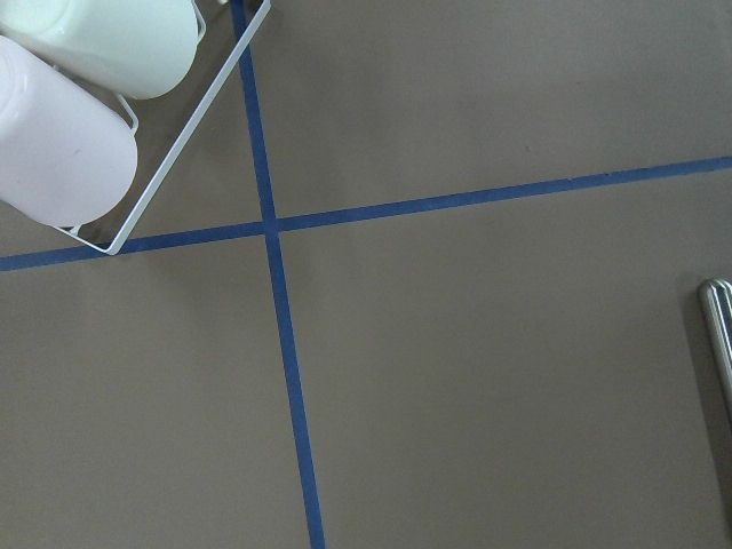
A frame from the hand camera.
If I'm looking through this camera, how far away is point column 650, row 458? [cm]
39.9 cm.
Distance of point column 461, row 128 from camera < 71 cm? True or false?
True.
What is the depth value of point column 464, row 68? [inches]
16.5 in.
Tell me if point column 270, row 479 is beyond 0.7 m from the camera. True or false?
False.
